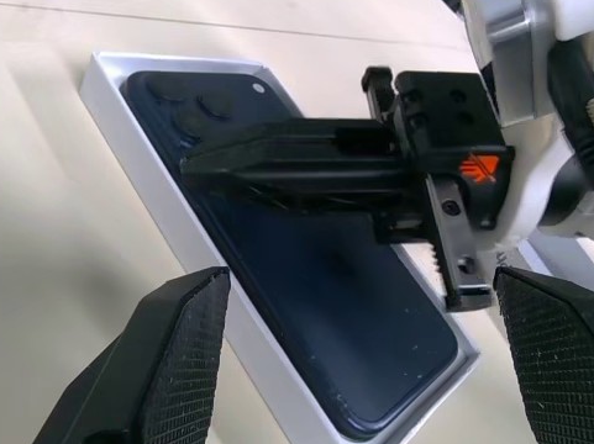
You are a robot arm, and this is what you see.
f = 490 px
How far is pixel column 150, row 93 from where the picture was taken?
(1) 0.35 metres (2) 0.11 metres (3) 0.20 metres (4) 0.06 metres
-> (3) 0.20 metres
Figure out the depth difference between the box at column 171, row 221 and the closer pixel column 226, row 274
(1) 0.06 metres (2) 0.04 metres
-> (1) 0.06 metres
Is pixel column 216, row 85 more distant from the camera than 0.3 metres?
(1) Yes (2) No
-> (2) No
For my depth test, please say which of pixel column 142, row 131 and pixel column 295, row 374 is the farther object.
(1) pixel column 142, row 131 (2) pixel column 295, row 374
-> (1) pixel column 142, row 131
